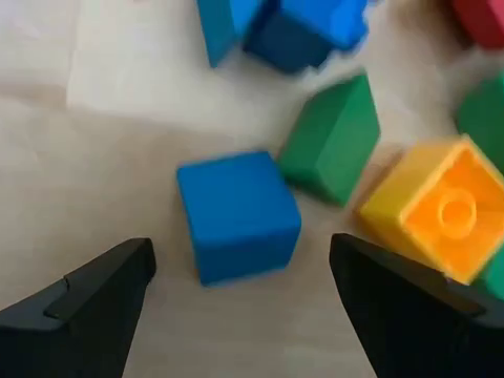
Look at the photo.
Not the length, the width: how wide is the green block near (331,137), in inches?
1.0 in.
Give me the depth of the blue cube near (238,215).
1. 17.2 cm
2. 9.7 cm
2
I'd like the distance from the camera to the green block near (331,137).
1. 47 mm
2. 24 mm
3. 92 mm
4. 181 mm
3
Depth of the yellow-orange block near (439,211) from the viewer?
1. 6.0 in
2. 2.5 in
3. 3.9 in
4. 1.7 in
3
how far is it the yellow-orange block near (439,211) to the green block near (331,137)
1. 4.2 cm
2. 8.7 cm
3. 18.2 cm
1
